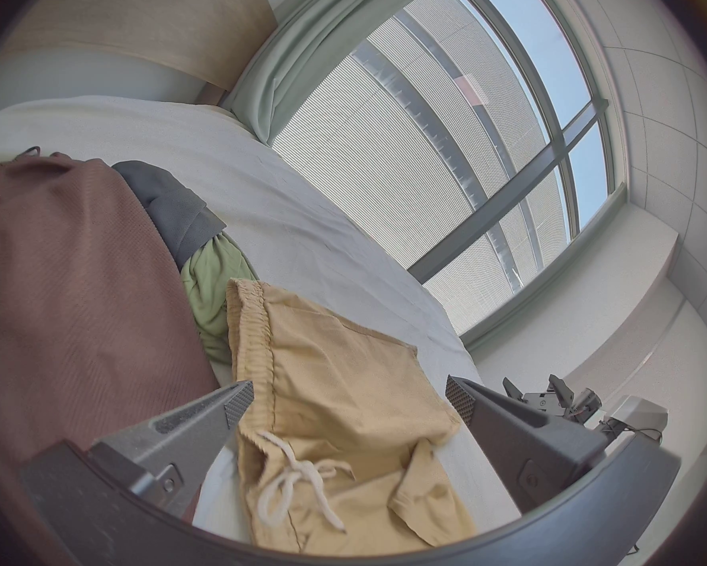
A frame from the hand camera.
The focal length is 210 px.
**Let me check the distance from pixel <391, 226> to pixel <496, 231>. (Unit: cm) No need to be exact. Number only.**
82

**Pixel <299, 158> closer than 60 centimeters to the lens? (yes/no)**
No

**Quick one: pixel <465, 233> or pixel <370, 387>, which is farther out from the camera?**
pixel <465, 233>

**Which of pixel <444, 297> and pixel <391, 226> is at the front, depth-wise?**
pixel <391, 226>

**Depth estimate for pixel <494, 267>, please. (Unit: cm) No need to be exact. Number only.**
154

